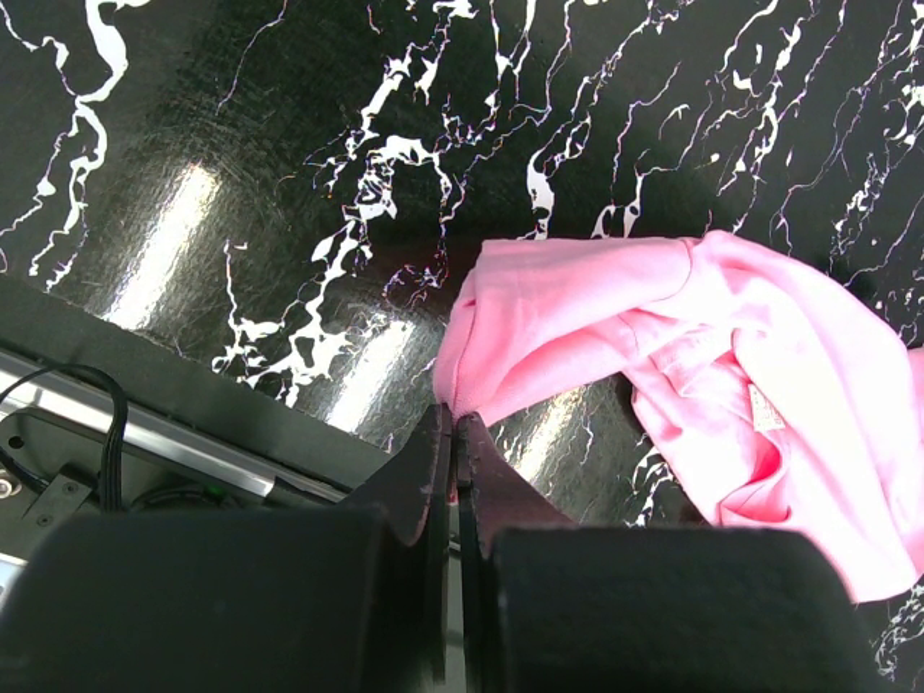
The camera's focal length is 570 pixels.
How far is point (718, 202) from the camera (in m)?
0.359
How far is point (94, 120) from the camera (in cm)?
25.4
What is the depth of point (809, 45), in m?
0.356
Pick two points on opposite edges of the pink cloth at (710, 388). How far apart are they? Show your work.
Physical size ~ 14.7 cm
Edges: (673, 469), (773, 253)
Size in pixels = sqrt((773 - 673)**2 + (469 - 253)**2) = 238 px
